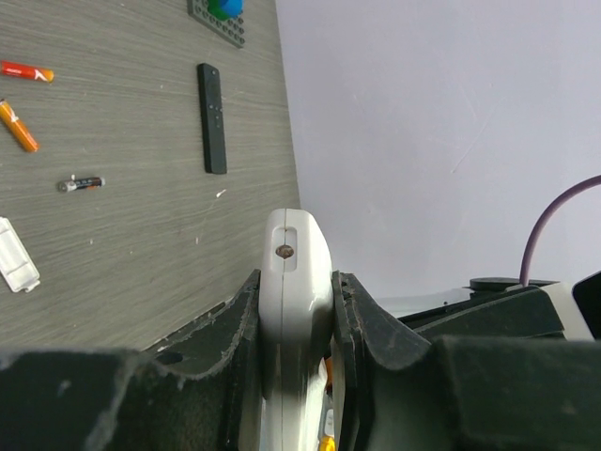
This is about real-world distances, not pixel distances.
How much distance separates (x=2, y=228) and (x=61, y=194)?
0.060 metres

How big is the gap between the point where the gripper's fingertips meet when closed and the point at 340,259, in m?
0.743

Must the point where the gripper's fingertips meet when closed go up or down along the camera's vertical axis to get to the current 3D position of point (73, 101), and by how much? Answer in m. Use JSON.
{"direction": "up", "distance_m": 0.134}

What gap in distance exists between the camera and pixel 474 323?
187mm

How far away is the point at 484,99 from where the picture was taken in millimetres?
728

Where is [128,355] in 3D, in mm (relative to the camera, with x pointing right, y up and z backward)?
(-16, -12, -37)

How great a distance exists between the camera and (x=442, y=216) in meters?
0.791

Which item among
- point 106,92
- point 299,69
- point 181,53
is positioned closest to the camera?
point 106,92

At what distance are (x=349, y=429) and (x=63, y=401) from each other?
68mm

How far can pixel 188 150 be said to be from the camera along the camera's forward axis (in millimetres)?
531

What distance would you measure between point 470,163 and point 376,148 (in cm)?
18.3

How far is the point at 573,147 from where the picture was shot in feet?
2.265

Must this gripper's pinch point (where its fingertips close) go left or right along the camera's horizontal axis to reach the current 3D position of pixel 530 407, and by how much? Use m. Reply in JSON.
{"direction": "right", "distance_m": 0.017}

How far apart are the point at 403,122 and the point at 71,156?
1.957 ft

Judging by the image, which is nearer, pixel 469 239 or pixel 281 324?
pixel 281 324

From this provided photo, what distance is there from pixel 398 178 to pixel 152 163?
1.638 ft

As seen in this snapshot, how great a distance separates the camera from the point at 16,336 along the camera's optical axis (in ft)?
1.060

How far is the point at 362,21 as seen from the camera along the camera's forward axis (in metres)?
0.781

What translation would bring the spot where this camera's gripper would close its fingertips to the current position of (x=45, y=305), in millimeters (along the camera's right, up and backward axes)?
(-216, -49, -197)

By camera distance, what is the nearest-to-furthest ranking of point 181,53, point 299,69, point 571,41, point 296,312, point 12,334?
point 296,312 → point 12,334 → point 181,53 → point 571,41 → point 299,69

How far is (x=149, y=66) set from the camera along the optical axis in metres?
0.476

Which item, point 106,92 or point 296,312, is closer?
point 296,312

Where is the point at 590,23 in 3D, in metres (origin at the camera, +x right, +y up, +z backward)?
(0.478, 0.334, -0.649)

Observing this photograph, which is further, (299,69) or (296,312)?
(299,69)

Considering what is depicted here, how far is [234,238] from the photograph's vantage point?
2.036 ft

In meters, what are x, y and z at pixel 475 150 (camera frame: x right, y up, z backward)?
(0.329, 0.140, -0.749)

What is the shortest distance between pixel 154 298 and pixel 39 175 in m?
0.177
